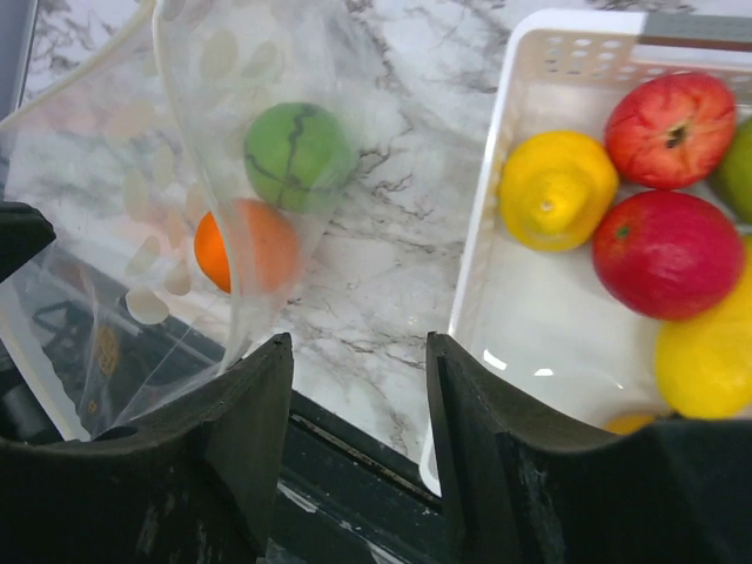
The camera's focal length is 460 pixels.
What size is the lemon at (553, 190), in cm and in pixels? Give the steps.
True size ≈ 7.4 cm
Opposite edges: (521, 242), (587, 137)
Size in pixels = √((587 − 521)² + (242 − 137)²) = 124 px
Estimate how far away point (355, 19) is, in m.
0.357
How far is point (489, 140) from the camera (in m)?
0.261
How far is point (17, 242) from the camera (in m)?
0.167
